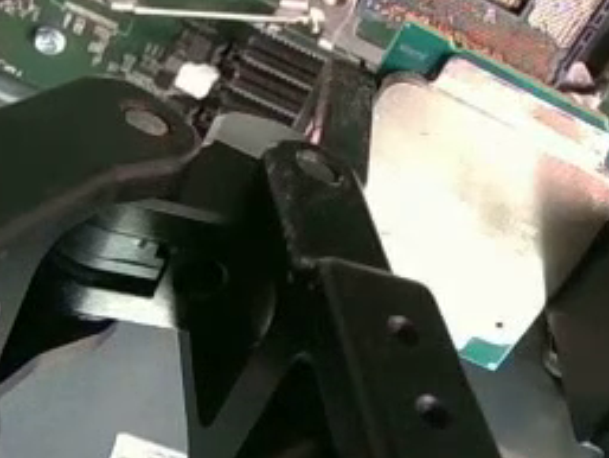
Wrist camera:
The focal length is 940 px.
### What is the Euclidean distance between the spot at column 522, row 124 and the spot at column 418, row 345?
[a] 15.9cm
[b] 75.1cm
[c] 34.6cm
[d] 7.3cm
d

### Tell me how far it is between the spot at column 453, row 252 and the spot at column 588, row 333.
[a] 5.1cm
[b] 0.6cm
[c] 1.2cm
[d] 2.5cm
d

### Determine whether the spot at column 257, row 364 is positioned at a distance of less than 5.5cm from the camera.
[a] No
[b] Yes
a

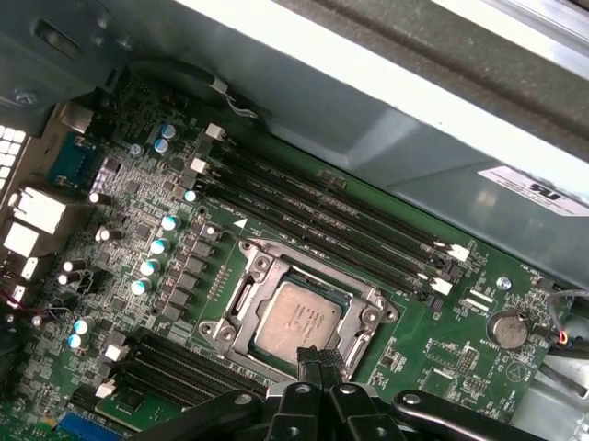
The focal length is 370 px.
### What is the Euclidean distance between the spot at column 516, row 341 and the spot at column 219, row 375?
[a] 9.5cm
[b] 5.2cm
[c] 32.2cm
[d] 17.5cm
d

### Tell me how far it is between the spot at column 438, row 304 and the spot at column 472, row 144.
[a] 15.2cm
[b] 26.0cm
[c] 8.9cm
a

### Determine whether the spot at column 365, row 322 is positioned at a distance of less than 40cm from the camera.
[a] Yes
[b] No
a

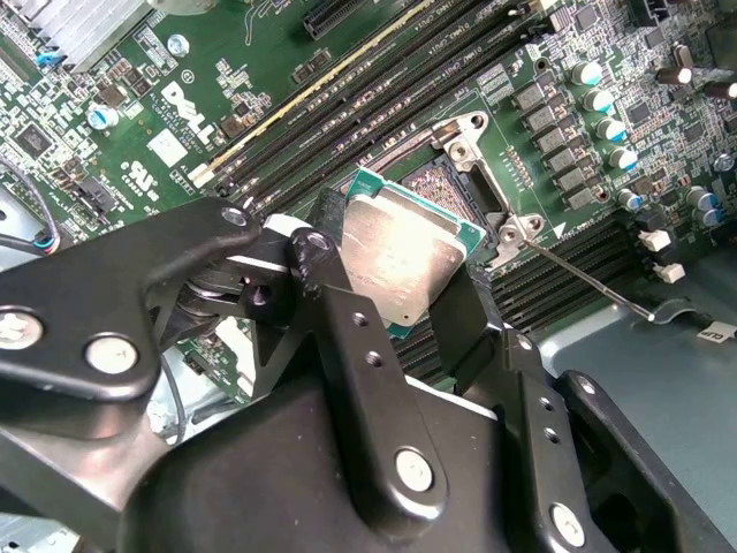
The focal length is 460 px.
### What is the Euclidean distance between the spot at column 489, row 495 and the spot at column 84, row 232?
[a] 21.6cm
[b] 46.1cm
a

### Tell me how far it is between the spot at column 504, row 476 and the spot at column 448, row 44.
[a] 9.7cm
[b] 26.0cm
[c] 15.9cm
c

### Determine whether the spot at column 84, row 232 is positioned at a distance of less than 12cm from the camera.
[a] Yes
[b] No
b

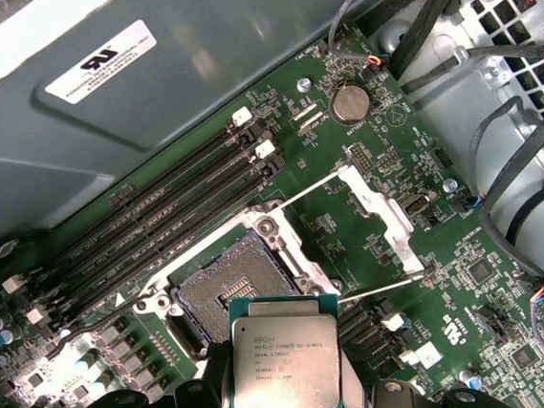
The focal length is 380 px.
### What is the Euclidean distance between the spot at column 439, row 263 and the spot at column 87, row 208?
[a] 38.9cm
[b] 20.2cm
b

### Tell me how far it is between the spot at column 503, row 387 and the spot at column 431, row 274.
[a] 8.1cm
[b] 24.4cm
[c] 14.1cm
a

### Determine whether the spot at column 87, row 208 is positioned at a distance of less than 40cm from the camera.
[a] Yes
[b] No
a

